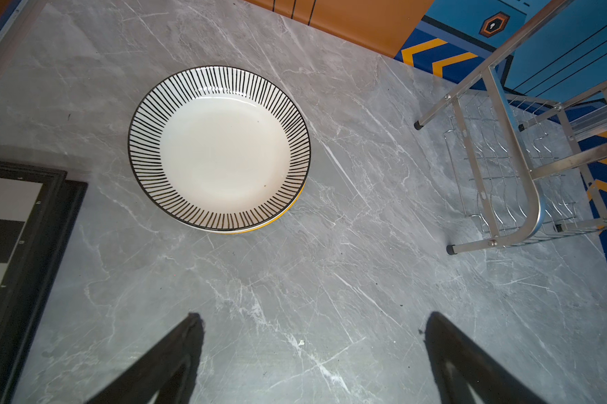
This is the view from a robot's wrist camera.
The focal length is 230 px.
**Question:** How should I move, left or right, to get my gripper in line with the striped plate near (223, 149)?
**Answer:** left

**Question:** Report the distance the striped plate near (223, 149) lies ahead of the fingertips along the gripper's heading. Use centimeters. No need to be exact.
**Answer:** 25 centimeters

